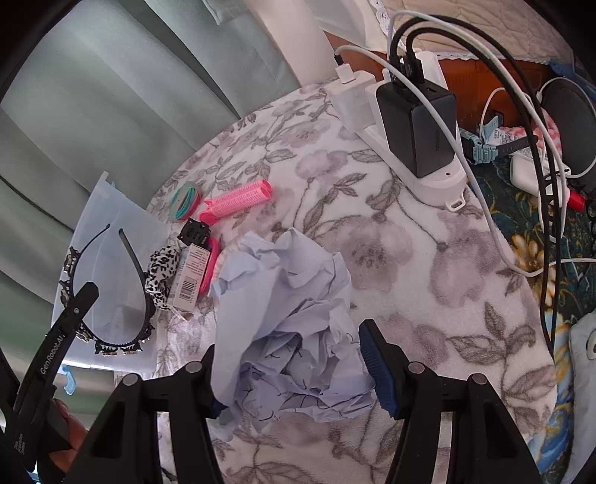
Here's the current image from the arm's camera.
Seen from the camera, the spot at (x=394, y=373) lies at a depth of 7.2 centimetres.
Seen from the camera, the spot at (x=334, y=145) lies at a depth of 23.5 centimetres.
Seen from the camera, the spot at (x=362, y=98) lies at a depth of 15.9 centimetres.
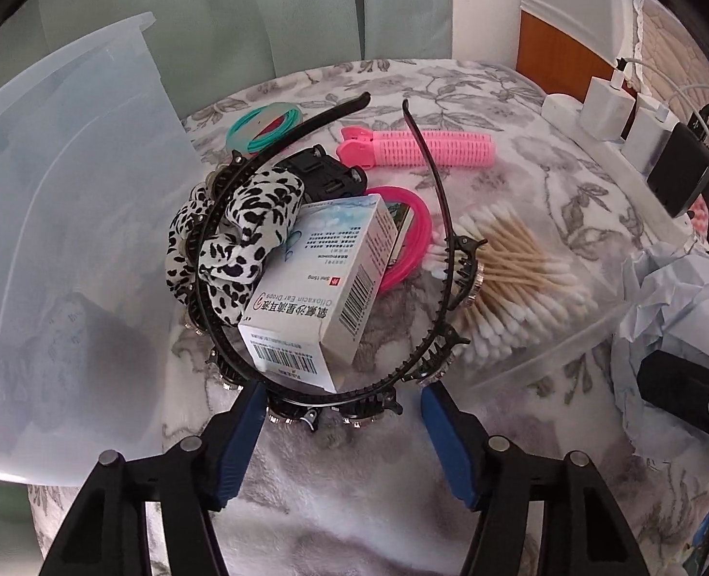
Seen from the camera, the spot at (x=328, y=448) lies at a depth of 10.9 centimetres.
Seen from the camera, the spot at (x=348, y=260) lies at a depth of 10.7 centimetres.
Seen from the camera, the spot at (x=368, y=497) lies at a depth of 9.5 centimetres.
